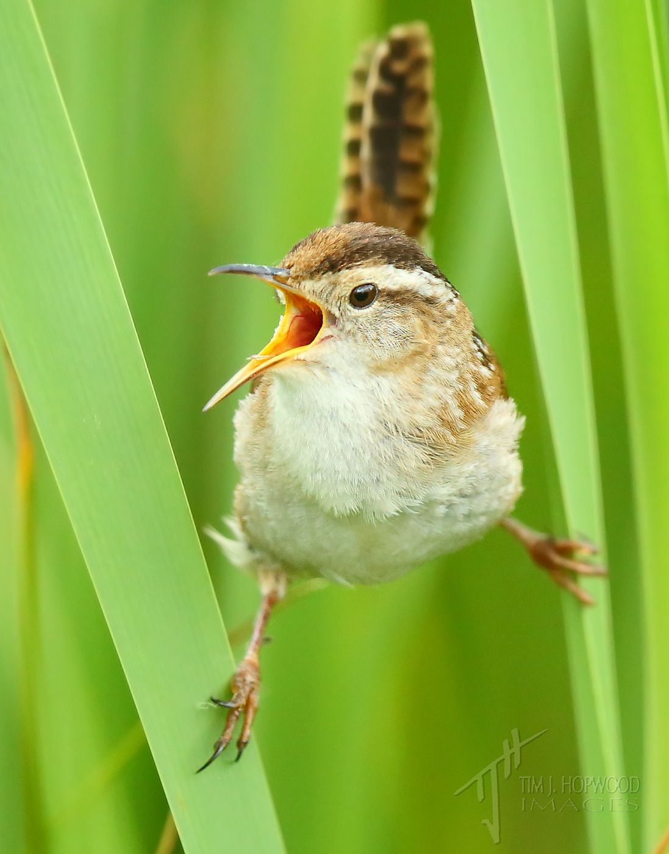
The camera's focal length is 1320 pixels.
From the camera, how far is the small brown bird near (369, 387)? around 17.2 cm
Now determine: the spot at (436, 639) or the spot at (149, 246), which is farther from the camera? the spot at (436, 639)
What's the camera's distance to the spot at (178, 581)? around 14.5 cm
